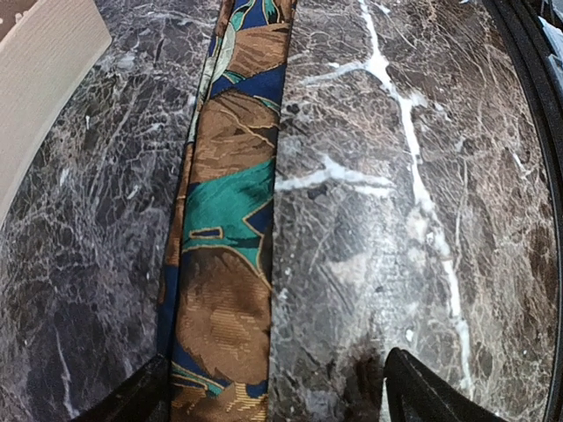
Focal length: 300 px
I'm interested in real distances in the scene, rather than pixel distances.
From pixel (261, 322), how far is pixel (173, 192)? About 2.4 inches.
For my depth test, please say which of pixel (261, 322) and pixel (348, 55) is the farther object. Probably pixel (348, 55).
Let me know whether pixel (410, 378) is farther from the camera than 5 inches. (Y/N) N
